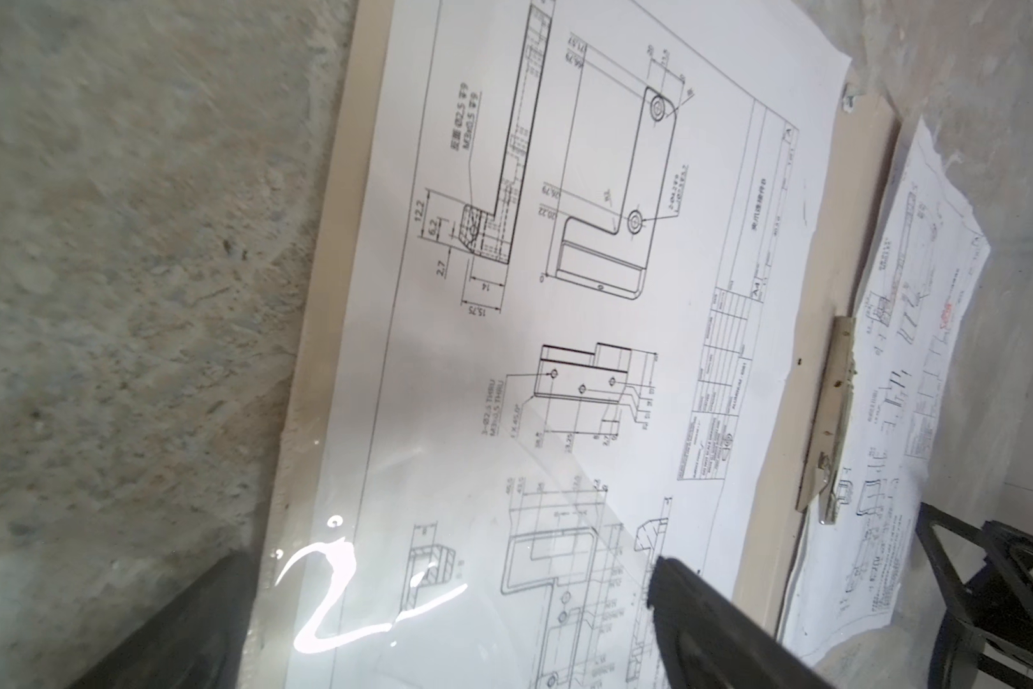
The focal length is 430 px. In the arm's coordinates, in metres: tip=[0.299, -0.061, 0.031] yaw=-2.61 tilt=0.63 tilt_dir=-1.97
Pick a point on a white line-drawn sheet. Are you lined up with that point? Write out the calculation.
White line-drawn sheet: at (931, 246)
Where the gripper would land if it went straight down: (407, 525)
Gap right in the picture ≈ 0.388 m
Gap up in the picture ≈ 0.082 m
Picture right, in the arm's axes = (cos(yaw), sin(yaw)) = (cos(-2.61), sin(-2.61)) = (-0.862, -0.507)
Picture up, in the arm's axes = (-sin(yaw), cos(yaw)) = (0.507, -0.862)
Move = gap right × picture right + gap up × picture up = 0.388 × (-0.862, -0.507) + 0.082 × (0.507, -0.862) = (-0.293, -0.267) m
Target = tip + move = (0.299, -0.061) + (-0.293, -0.267) = (0.006, -0.328) m
Length of the move = √((-0.293)² + (-0.267)²) = 0.396 m
Lined up (within 0.02 m)? 0.396 ≥ 0.02, so no
